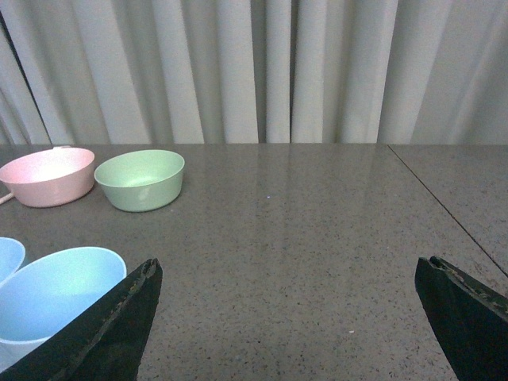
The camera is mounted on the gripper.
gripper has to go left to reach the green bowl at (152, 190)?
yes

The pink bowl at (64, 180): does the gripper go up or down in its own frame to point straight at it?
down

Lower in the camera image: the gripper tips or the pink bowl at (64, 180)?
the gripper tips

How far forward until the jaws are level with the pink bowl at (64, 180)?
29.1 cm

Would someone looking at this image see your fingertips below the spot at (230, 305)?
no

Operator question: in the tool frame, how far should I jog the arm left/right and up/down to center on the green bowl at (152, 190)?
13.6 cm left, 12.5 cm down

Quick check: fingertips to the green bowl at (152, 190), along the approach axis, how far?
26.9 cm

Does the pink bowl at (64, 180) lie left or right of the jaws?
left

